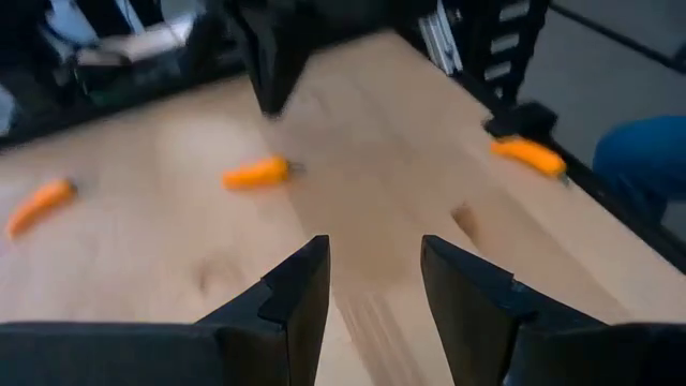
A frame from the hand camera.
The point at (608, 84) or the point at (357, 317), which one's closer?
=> The point at (357, 317) is nearer the lens.
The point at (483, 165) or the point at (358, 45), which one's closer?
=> The point at (483, 165) is nearer the lens.
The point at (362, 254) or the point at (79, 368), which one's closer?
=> The point at (79, 368) is nearer the lens.
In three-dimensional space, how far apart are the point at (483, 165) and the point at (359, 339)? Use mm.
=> That's roughly 156 millimetres.
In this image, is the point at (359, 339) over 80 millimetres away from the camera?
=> yes
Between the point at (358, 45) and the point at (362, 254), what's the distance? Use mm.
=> Around 261 millimetres, point to point.
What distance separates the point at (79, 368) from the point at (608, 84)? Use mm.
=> approx 1937 millimetres
